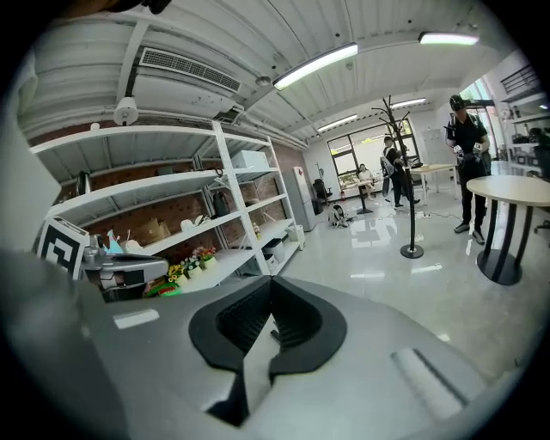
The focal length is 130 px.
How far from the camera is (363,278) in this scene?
1057mm

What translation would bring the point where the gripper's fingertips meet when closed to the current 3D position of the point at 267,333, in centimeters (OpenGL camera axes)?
(-3.5, -87.2, -74.5)

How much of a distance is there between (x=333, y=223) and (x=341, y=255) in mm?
1197

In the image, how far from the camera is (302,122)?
3.099m

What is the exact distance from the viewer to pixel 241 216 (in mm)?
1171

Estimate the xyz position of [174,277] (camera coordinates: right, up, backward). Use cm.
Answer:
(-75.1, -43.7, -80.0)

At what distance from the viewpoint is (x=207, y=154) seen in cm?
144.3

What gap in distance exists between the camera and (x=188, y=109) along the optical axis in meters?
1.192

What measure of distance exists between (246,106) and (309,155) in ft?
11.776

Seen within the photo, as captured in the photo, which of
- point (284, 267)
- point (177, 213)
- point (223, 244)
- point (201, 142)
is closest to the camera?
point (201, 142)

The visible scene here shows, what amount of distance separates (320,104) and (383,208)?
2.923 m

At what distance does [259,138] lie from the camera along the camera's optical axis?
2743 mm

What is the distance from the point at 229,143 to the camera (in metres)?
1.382

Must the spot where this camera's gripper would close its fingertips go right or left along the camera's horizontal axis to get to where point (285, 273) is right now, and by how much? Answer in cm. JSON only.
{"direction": "right", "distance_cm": 17.6}

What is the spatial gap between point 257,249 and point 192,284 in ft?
2.145

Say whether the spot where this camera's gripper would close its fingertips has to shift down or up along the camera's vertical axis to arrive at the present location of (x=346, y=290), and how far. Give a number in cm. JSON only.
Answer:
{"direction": "down", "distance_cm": 60.2}

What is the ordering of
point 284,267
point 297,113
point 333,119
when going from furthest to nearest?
point 333,119, point 297,113, point 284,267

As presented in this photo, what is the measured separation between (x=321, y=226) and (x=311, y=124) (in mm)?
2777

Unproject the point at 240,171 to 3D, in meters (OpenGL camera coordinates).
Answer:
(-0.328, 0.485, -1.237)

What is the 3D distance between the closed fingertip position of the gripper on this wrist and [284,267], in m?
1.797

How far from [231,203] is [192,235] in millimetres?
1122

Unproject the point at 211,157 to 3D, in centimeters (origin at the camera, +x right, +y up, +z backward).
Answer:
(-84.2, 85.8, -159.8)

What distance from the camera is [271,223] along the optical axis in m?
2.089

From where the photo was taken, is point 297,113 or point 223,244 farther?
point 297,113

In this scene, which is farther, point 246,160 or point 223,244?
point 223,244

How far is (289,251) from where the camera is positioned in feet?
6.060

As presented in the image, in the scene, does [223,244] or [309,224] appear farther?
[309,224]
